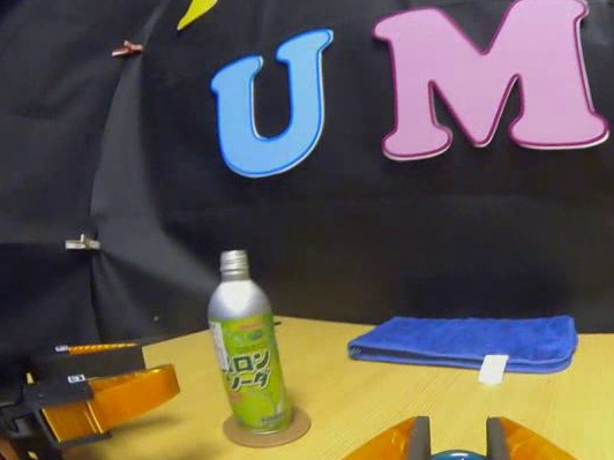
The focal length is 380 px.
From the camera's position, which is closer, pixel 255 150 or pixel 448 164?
pixel 448 164

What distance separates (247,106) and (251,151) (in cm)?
12.4

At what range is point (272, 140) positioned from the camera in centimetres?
81.1

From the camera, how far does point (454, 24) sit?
0.54 metres

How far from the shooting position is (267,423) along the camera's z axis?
34.2 cm

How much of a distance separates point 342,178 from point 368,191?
0.218ft

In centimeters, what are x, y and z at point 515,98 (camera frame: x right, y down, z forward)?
(31.5, -25.7, 50.3)

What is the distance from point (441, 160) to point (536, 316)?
367 millimetres

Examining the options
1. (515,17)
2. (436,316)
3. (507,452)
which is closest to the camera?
(507,452)

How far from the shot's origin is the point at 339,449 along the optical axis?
299 mm

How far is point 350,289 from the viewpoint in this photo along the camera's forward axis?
2.569 feet

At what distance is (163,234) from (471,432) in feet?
3.40

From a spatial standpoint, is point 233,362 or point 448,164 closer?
point 233,362

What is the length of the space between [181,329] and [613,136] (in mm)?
1190

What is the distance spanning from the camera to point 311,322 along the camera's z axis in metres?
0.87

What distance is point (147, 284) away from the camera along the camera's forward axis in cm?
108.0

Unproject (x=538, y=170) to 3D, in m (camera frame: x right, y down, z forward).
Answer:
(0.362, -0.121, 0.506)

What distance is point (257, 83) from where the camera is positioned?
32.24 inches

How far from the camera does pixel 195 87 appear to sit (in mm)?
956

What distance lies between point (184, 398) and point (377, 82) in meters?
0.68

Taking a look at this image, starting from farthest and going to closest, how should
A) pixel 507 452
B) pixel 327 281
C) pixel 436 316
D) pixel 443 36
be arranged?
pixel 327 281
pixel 436 316
pixel 443 36
pixel 507 452

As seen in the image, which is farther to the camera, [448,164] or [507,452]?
[448,164]

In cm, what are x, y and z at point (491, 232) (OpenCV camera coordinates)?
(31.2, 0.1, 57.7)
